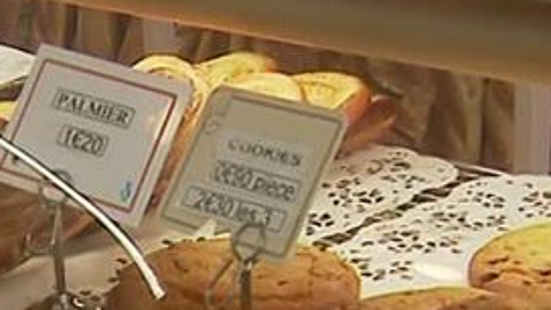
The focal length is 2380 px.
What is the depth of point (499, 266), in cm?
85.2
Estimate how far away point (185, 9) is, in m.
0.752
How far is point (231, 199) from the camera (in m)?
0.788
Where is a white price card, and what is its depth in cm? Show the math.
Position in the image: (94, 130)
Edges: (13, 118), (173, 140)
Span in the image = sqrt((173 - 13)^2 + (140 - 118)^2) = 162 px
Real span: about 5.6 cm
Depth = focal length * real span / span in the image = 2380 * 5.6 / 162 = 82.3 cm
